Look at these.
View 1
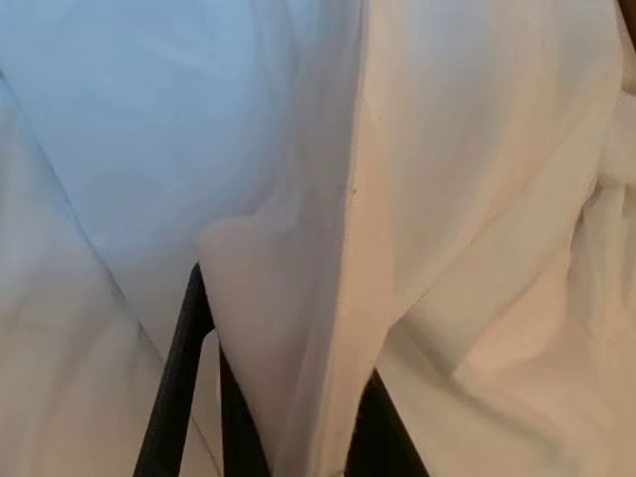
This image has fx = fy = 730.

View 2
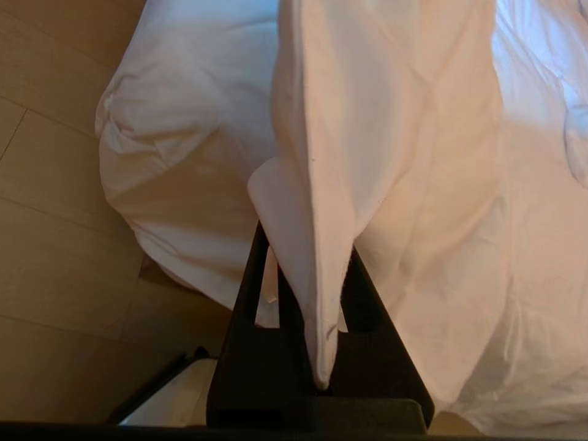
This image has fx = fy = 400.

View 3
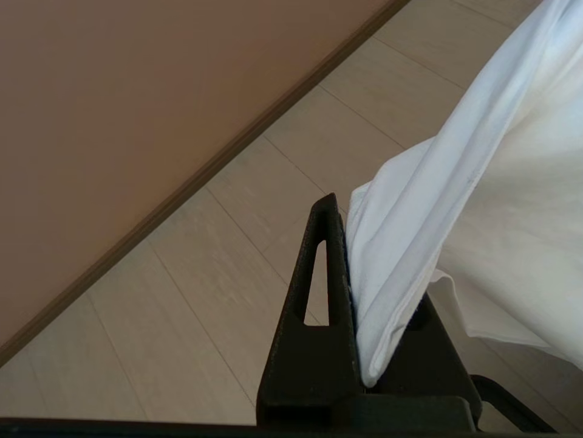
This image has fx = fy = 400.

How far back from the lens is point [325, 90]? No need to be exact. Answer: About 101 cm.
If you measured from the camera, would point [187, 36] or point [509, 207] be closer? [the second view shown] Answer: Point [187, 36].
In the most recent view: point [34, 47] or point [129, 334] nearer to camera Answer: Point [34, 47].
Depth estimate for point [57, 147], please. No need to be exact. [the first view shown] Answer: About 23 cm.
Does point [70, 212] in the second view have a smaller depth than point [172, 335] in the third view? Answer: Yes.
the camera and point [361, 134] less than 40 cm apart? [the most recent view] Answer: No.
